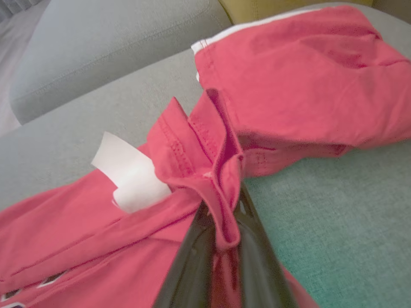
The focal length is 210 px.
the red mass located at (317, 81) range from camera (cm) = 14.2
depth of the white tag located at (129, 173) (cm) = 13.4
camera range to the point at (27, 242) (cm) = 15.1
